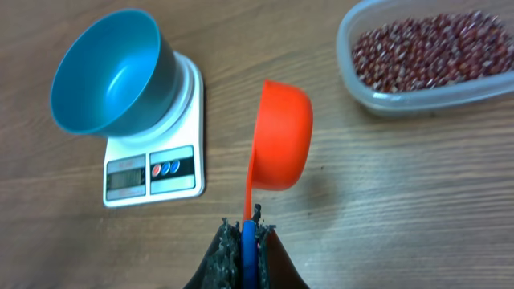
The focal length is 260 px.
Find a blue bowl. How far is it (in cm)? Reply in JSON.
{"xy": [116, 79], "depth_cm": 38.4}
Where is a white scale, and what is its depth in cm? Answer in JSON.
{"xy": [154, 157], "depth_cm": 34.0}
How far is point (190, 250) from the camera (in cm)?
30.5
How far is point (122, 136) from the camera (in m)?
0.313
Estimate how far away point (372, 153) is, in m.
0.272
